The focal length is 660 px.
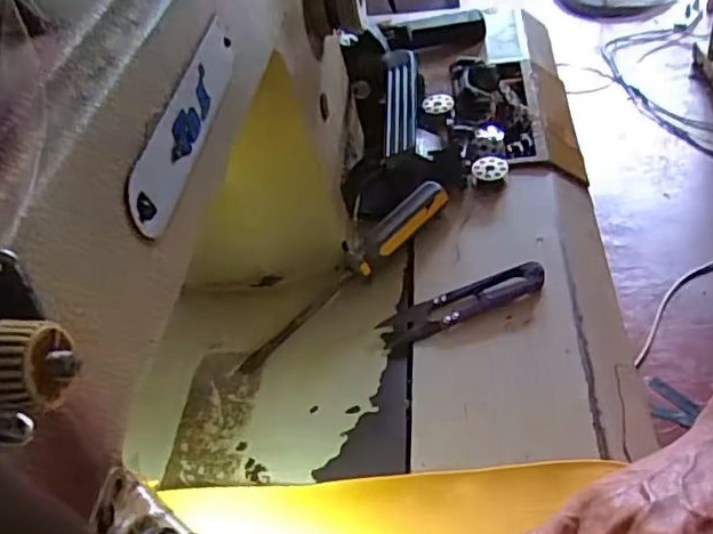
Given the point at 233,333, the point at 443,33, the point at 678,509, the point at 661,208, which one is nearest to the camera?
the point at 678,509

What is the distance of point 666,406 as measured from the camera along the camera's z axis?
113.7 centimetres

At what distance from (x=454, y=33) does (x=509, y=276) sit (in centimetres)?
30.7

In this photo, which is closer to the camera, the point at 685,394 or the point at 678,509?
the point at 678,509

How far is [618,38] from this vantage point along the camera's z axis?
7.052 feet

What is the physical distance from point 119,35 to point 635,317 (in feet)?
4.29

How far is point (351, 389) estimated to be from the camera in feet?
1.17

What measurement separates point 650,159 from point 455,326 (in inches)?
61.15

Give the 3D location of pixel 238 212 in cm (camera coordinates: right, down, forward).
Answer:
(-6.4, -2.9, 38.7)

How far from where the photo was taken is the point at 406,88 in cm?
46.9

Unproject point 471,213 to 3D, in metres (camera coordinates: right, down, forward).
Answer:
(0.079, -0.035, 0.443)

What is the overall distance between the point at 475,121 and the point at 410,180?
0.08 metres

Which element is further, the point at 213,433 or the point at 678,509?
the point at 213,433

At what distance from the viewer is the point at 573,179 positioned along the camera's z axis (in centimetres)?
46.5

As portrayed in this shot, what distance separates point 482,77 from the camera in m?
0.53

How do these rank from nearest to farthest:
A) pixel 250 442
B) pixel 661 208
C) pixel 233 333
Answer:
pixel 250 442
pixel 233 333
pixel 661 208

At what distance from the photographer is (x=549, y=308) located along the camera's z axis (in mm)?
366

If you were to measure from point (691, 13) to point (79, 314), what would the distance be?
2.52 m

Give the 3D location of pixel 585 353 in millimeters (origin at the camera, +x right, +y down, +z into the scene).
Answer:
(125, 47, 343)

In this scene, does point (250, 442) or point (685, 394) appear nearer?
point (250, 442)

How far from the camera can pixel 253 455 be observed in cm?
33.7

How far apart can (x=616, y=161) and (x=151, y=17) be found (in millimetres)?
1685

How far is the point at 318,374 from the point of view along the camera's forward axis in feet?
1.20
